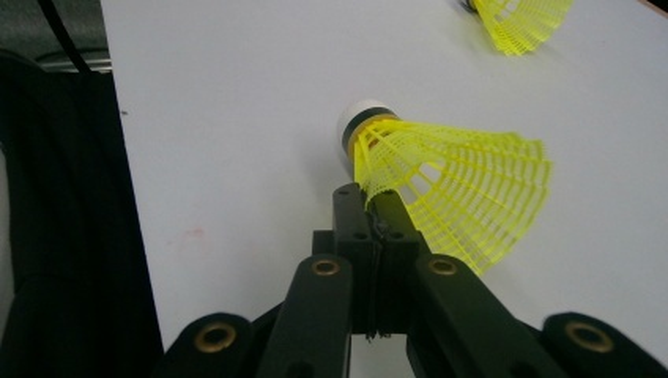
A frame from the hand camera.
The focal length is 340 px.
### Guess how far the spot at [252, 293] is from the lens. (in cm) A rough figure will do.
about 12 centimetres

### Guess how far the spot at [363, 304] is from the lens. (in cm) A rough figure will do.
about 8 centimetres

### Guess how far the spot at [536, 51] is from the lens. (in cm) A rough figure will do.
about 26 centimetres

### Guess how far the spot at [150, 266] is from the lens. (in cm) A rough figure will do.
about 12 centimetres

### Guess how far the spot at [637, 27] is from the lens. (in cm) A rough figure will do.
about 33 centimetres

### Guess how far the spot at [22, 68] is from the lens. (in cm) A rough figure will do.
about 27 centimetres

